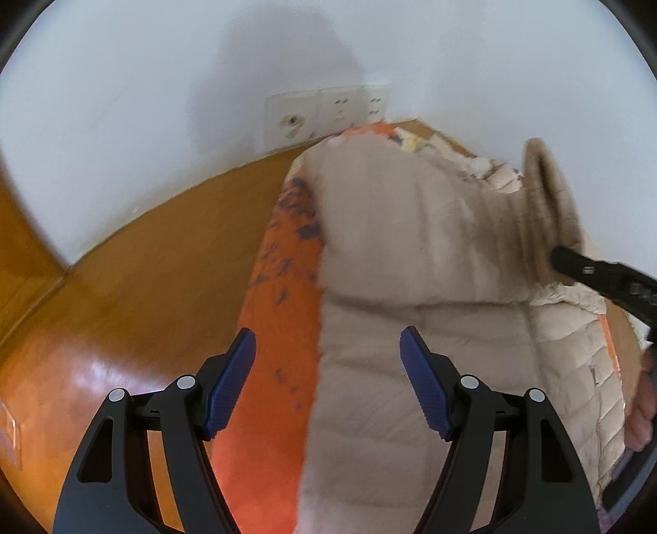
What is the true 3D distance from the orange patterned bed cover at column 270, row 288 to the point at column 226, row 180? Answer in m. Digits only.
0.190

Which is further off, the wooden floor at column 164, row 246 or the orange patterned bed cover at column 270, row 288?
wooden floor

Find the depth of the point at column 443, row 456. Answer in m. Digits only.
0.131

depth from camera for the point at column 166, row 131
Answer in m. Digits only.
0.227

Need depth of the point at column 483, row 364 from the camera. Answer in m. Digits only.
0.176

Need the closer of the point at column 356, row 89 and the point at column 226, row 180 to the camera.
point at column 226, row 180

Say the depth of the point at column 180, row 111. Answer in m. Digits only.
0.222

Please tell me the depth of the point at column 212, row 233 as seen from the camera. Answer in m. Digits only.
0.244

